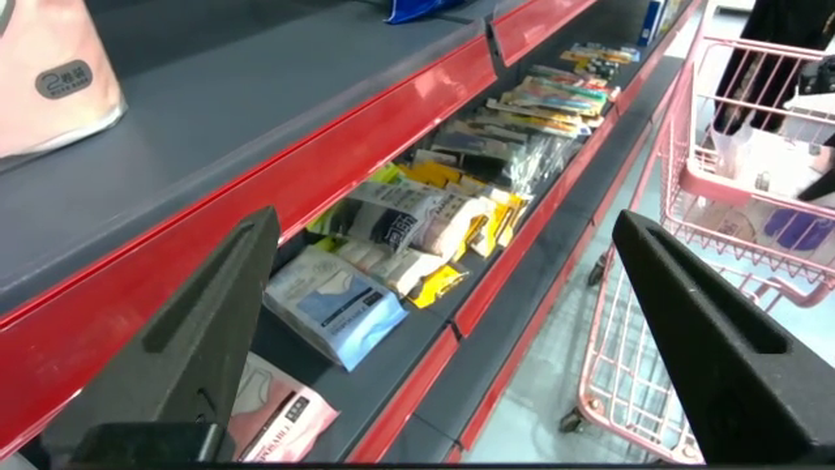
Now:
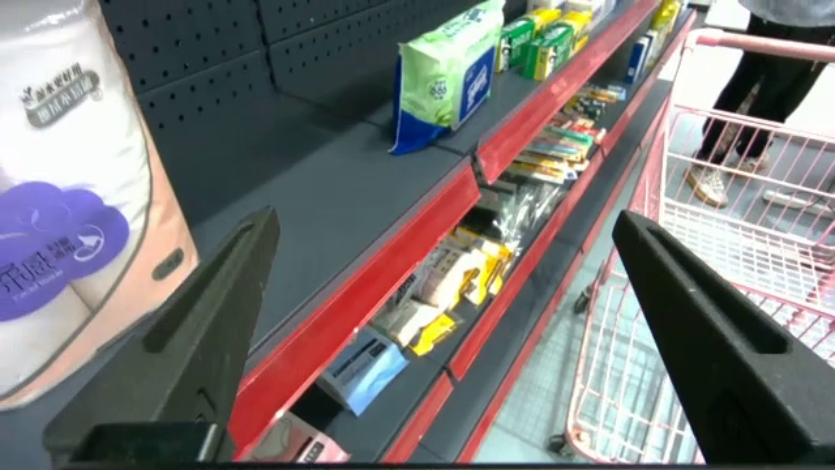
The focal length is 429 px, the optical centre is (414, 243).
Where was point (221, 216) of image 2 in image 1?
[166, 71]
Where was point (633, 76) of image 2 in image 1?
[647, 38]
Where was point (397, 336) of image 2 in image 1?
[395, 284]
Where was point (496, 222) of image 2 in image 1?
[505, 171]
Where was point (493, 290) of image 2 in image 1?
[503, 241]
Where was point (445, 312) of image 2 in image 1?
[449, 263]
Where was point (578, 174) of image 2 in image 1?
[592, 130]
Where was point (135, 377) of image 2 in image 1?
on the gripper
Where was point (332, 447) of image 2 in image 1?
[318, 402]
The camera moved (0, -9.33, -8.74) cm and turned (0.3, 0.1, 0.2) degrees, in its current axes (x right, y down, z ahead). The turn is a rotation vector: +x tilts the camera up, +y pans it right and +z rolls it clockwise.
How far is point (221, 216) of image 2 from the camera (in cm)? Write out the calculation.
Match in image 1: (166, 71)
Lens distortion: small
With the camera's turn undone = (166, 71) rotated by (-0.3, -0.1, -0.2) degrees = (165, 74)
Parallax in y = 74 - 216 = -142 px
Pixels from centre = 74 - 243 = -169 px
Depth = (focal length × move down - pixels from centre × move ahead) / parallax = (429 × (-9.33) - (-169) × (-8.74)) / (-142) = (-4002.57 - 1477.06) / (-142) = -5479.63 / (-142) = 38.6 cm
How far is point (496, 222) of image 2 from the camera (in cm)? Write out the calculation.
Match in image 1: (505, 171)
Lens distortion: small
With the camera's turn undone = (505, 171) rotated by (-0.3, -0.1, -0.2) degrees = (504, 173)
Parallax in y = 173 - 222 = -49 px
Pixels from centre = 173 - 243 = -70 px
Depth = (focal length × move down - pixels from centre × move ahead) / parallax = (429 × (-9.33) - (-70) × (-8.74)) / (-49) = (-4002.57 - 611.8) / (-49) = -4614.37 / (-49) = 94.2 cm
